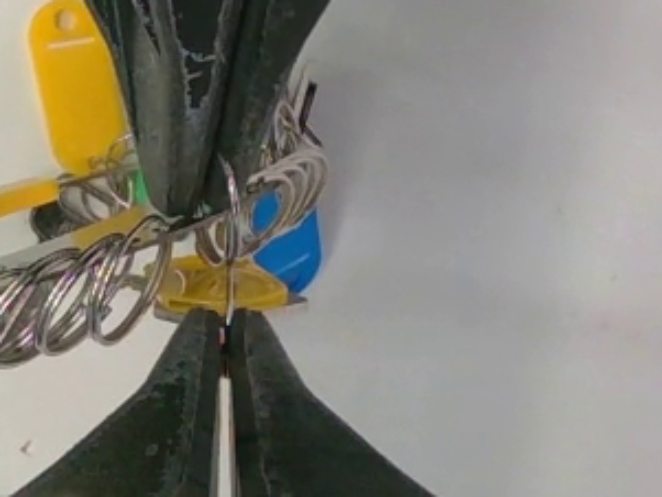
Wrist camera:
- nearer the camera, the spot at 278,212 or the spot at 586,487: spot at 278,212
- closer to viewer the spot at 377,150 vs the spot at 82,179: spot at 82,179
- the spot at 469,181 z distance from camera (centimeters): 31
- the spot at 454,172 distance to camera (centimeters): 31
